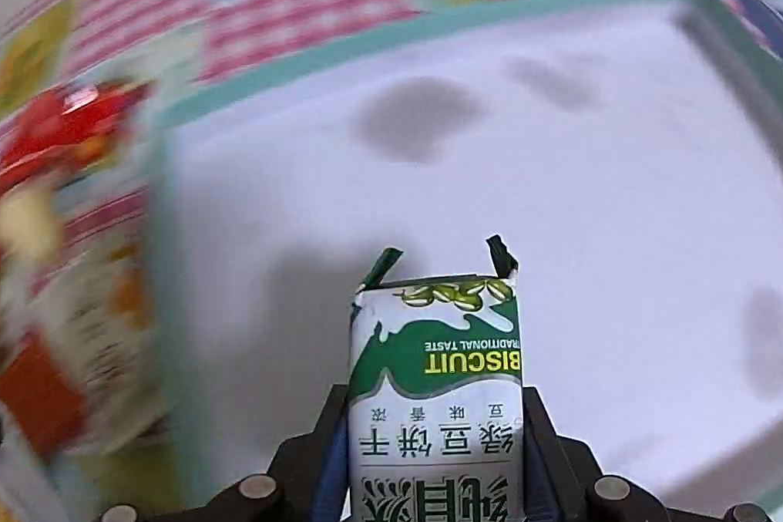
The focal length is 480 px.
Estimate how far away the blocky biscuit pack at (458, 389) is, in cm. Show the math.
Real size ~ 3.8 cm
Edges: (348, 391), (521, 389)
Size in pixels = sqrt((521 - 348)**2 + (391 - 389)**2) = 173 px
Depth = focal length * real size / size in pixels = 480 * 3.8 / 173 = 10.5 cm
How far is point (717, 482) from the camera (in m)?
0.145
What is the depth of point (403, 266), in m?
0.181
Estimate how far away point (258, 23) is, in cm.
23.8
